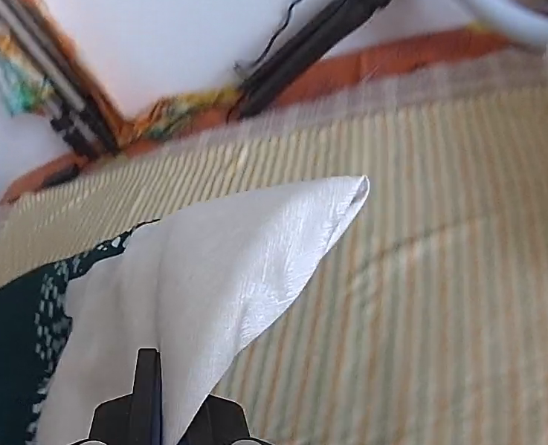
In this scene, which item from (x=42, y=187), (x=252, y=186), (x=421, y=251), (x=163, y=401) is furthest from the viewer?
(x=42, y=187)

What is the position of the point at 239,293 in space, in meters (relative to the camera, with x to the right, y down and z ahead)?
(-0.009, 0.018, 0.117)

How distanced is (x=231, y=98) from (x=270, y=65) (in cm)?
7.5

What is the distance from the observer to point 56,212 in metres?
0.482

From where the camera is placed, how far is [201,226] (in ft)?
0.461

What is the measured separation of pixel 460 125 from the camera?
29.1 centimetres

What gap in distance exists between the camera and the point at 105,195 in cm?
44.9

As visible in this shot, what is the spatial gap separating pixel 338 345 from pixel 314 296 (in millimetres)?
37

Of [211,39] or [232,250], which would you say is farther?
[211,39]

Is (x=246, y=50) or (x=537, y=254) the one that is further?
(x=246, y=50)

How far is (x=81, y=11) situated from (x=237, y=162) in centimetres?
26.1

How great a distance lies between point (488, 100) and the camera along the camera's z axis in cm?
29.4

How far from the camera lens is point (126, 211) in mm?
408

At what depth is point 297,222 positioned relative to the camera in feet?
0.426

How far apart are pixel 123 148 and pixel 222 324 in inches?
17.48

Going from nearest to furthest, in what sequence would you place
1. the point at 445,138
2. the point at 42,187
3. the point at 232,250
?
the point at 232,250 < the point at 445,138 < the point at 42,187

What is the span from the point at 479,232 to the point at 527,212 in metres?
0.032

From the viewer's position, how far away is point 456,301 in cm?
21.3

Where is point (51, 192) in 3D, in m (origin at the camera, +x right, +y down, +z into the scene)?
(-0.274, -0.040, 0.519)

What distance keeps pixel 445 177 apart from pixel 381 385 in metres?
0.132

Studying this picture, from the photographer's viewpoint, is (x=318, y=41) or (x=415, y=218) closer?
(x=415, y=218)

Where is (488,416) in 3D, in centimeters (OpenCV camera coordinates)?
(9.7, 8.0, 16.9)

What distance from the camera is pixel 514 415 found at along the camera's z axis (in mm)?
164
